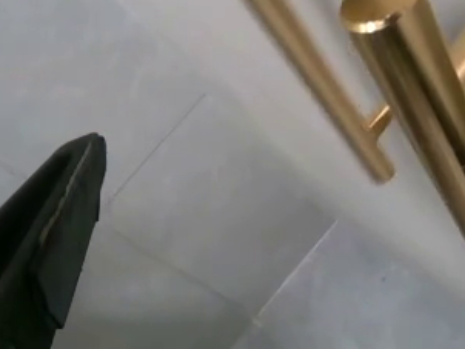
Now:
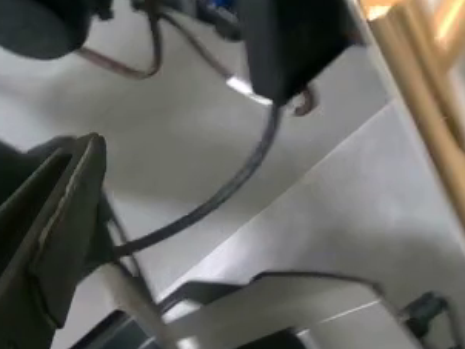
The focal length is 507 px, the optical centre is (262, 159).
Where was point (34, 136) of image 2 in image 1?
out of view
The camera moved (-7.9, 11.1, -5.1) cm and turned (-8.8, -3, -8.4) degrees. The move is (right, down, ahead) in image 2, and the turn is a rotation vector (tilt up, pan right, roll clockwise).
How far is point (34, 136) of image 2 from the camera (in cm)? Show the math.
In image 1: out of view, so can't triangulate
Depth: about 70.4 cm
